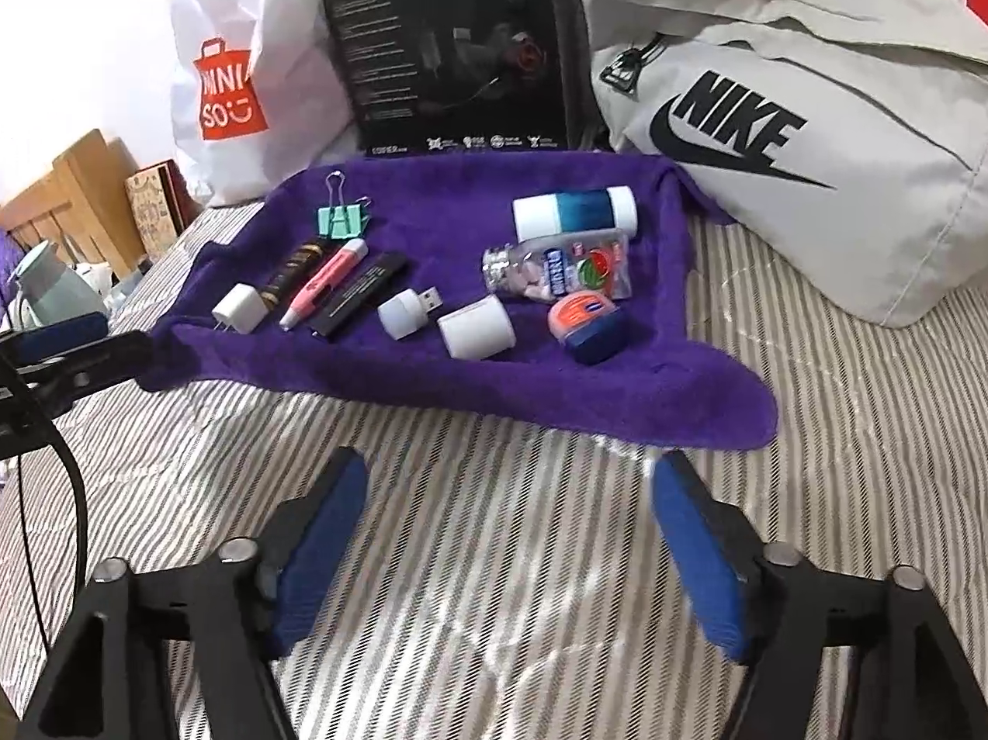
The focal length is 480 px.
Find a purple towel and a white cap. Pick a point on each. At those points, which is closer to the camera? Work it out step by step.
Purple towel: at (442, 208), depth ≈ 36.4 cm
White cap: at (476, 330), depth ≈ 23.6 cm
Comparison: 23.6 < 36.4
Answer: white cap
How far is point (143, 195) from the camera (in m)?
0.670
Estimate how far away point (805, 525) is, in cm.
16.7
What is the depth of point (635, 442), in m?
0.210
